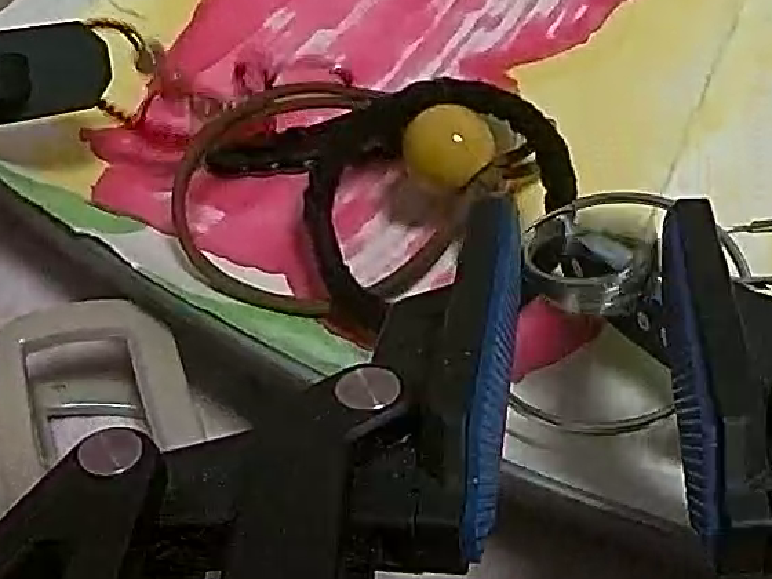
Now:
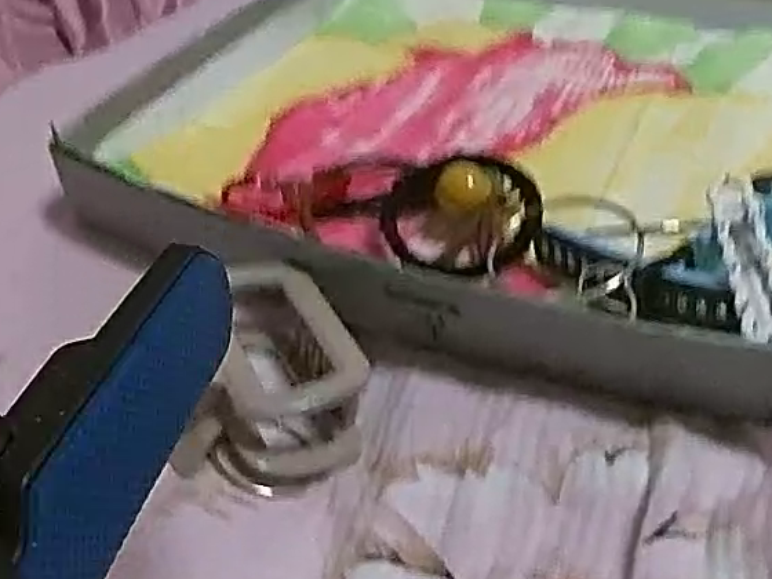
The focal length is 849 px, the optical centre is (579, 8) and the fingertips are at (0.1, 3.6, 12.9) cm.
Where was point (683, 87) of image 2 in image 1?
out of view
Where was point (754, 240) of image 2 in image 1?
out of view
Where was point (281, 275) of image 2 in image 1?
[130, 327]
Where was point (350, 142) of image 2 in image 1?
[305, 31]
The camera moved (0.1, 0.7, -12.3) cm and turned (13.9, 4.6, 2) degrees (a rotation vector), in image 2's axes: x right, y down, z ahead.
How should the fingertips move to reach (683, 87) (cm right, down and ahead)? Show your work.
In image 1: out of view, so can't triangulate
Estimated depth ≈ 37.1 cm
Right of the camera = (x − centre x) × depth / focal length = (683 − 579) × 37.1 / 849 = 4.5 cm
Down from the camera = (y − centre y) × depth / focal length = (87 − 8) × 37.1 / 849 = 3.5 cm
From the fingertips = (right, down, depth) − fingertips = (4.5, 3.5, 37.1) − (0.1, 3.6, 12.9) = (4.4, -0.1, 24.2) cm
Between the fingers? no
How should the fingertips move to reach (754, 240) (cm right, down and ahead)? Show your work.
In image 1: out of view, so can't triangulate
Estimated depth ≈ 21.7 cm
Right of the camera ≈ 4.7 cm
Down from the camera ≈ 6.2 cm
From the fingertips = (right, down, depth) − fingertips = (4.7, 6.2, 21.7) − (0.1, 3.6, 12.9) = (4.6, 2.6, 8.8) cm
Between the fingers? no
